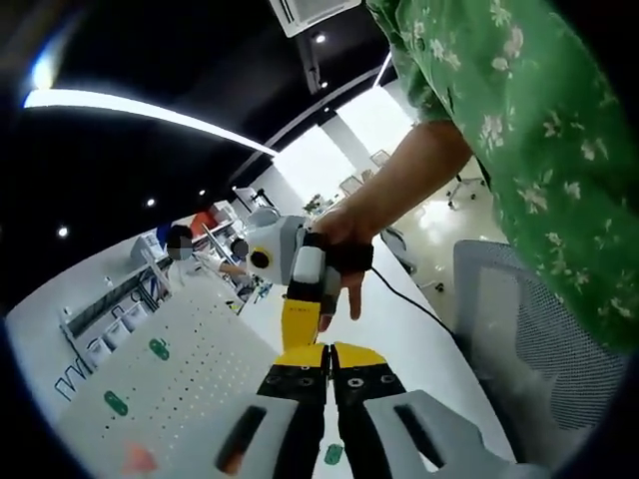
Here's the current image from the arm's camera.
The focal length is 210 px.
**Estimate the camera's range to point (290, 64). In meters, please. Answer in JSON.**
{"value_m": 2.446}

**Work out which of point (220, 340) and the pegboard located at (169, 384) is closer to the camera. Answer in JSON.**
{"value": "pegboard located at (169, 384)"}

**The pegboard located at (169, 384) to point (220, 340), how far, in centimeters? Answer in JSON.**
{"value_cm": 18.4}

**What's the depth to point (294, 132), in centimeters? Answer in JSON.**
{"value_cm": 512.8}

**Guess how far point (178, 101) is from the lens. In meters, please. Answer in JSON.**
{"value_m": 1.630}

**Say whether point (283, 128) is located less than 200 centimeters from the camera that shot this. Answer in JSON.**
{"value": false}

